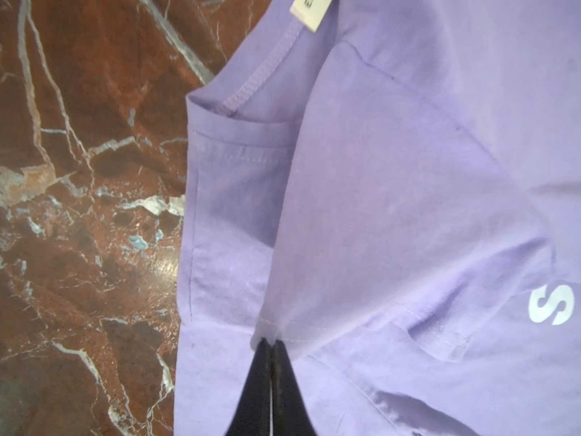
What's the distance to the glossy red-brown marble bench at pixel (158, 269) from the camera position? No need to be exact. 6 in
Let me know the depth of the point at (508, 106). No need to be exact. 6 in
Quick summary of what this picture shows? A rumpled light purple garment with white lettering lies on a shiny brown veined stone surface, with the dark tips of a gripper at the bottom of the frame.
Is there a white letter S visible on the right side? Yes, there's a white S at the right edge.
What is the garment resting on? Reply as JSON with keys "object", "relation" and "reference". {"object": "purple garment", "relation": "on", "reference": "red-brown marble surface"}
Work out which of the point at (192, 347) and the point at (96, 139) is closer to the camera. the point at (96, 139)
